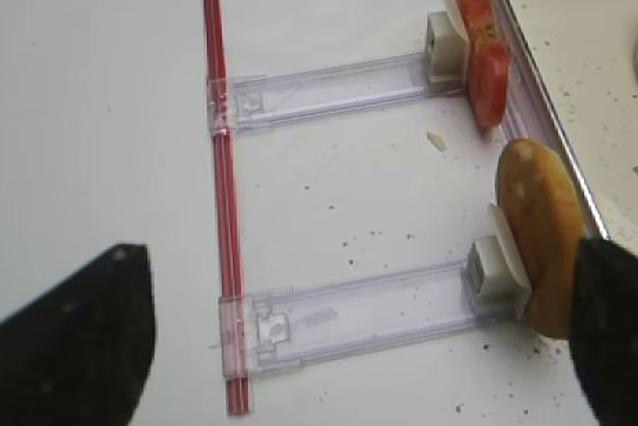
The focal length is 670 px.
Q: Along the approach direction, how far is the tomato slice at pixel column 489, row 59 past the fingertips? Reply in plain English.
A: Ignoring sideways offset, the tomato slice at pixel column 489, row 59 is ahead of the fingertips along the gripper's pointing direction by 23.7 cm.
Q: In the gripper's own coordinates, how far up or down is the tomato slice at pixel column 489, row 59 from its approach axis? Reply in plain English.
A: The up/down offset of the tomato slice at pixel column 489, row 59 from the tool axis, in the end effector's frame, is 2.3 cm down.
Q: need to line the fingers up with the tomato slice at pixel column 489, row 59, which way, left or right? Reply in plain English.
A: In this image, the tomato slice at pixel column 489, row 59 sits on the gripper's right.
